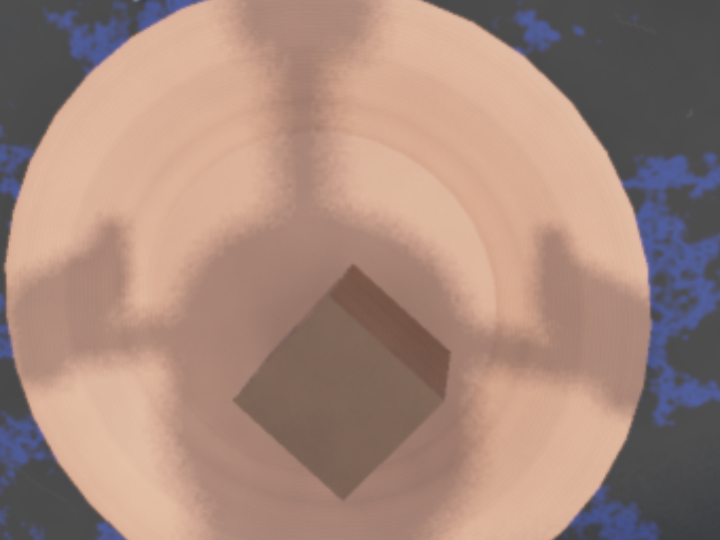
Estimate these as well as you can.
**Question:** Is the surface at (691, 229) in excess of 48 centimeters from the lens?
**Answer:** No.

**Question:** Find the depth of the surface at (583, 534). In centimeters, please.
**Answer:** 24.9 centimeters.

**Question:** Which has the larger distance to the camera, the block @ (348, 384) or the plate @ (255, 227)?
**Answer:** The plate.

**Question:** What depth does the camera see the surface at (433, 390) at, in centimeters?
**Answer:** 20.2 centimeters.

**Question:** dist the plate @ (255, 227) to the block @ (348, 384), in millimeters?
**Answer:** 59 millimeters.

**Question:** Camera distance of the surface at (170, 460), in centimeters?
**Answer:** 25.1 centimeters.

